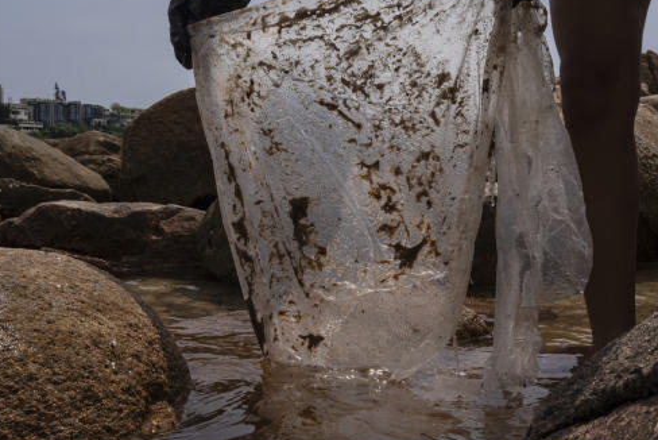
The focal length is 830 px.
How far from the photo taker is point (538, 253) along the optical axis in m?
2.12

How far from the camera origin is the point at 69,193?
1146 centimetres

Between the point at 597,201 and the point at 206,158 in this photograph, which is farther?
the point at 206,158

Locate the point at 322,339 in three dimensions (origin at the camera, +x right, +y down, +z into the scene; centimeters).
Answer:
(-2, 34, 238)

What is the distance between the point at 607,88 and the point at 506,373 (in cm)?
91

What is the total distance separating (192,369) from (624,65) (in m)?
1.94

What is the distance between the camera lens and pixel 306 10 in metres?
2.41

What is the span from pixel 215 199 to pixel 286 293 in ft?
23.9

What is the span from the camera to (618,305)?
2416 mm

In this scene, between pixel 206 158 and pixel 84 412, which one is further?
pixel 206 158

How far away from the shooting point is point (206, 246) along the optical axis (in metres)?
6.13

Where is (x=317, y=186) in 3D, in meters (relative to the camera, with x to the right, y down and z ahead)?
(-0.03, -0.09, 2.36)

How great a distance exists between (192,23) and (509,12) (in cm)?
102

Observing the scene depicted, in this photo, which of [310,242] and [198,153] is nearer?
[310,242]

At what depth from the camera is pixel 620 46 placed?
2430 mm

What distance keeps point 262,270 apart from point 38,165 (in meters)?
10.8

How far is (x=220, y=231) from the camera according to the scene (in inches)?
234

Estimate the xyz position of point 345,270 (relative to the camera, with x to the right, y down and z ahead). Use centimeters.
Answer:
(5, 14, 233)

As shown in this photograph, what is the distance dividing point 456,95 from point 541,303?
0.58 m

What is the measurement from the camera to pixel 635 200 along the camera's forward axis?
2506mm

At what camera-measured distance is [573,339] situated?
3974 mm
